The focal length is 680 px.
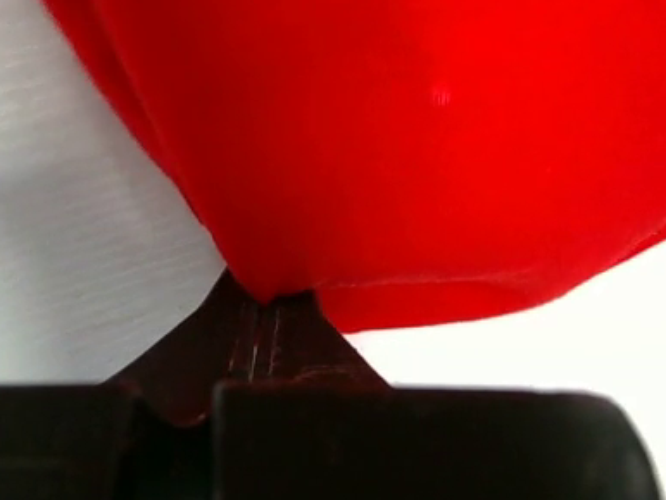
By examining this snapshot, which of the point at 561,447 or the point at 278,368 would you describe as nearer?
the point at 561,447

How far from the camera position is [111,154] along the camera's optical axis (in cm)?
13.3

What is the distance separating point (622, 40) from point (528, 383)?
109mm

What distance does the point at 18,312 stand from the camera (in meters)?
0.142

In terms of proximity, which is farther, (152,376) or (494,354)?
(494,354)

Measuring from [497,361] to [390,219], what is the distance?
0.249ft

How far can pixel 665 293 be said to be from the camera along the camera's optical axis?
22.3 centimetres

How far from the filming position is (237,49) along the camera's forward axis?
0.125 meters

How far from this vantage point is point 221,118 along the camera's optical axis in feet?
0.426

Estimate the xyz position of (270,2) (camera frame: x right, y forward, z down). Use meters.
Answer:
(-0.012, 0.123, -0.046)

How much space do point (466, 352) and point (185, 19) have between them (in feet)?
0.414

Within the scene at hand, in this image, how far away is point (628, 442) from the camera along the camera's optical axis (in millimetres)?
35

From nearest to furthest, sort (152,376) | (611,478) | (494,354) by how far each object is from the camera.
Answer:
1. (611,478)
2. (152,376)
3. (494,354)

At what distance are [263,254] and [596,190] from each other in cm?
9.0

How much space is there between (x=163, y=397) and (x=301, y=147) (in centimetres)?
7.5

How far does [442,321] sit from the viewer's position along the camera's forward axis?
0.176 metres

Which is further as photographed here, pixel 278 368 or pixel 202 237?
pixel 202 237

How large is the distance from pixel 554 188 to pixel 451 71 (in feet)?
0.148

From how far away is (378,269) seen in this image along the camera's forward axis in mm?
157

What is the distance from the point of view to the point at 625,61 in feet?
0.530

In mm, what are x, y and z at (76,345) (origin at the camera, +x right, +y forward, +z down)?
(-58, 151, 22)

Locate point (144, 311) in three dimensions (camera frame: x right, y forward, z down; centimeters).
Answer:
(-4.3, 15.3, 1.4)

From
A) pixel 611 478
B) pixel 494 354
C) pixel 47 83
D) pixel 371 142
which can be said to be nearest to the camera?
pixel 611 478
